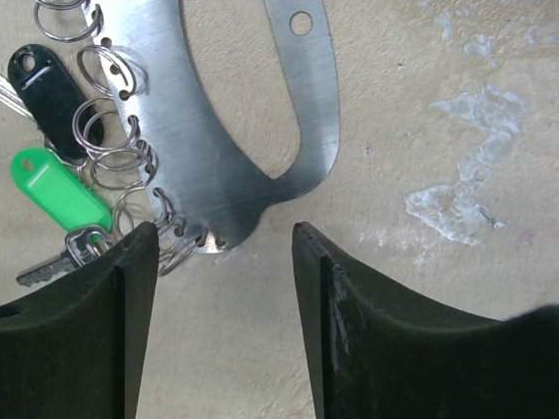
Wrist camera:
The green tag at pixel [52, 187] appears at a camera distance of 17.5 centimetres.
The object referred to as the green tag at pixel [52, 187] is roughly 4.1 centimetres long.
